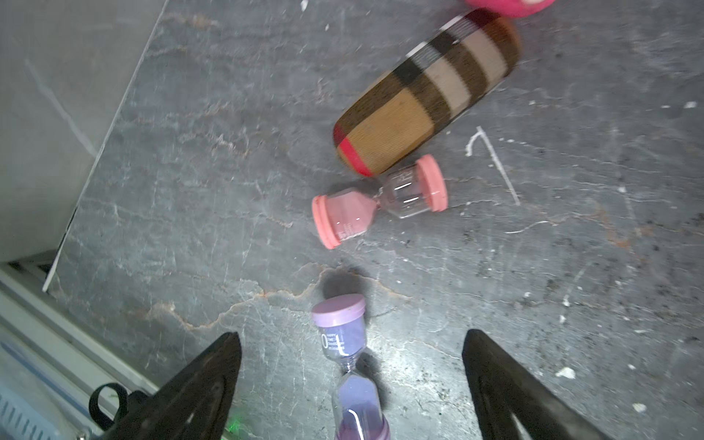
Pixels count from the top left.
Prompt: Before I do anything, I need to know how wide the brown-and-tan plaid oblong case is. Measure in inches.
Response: 2.3 inches

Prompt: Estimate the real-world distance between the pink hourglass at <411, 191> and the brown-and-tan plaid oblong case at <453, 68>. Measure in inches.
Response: 3.5 inches

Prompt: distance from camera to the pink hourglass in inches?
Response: 7.4 inches

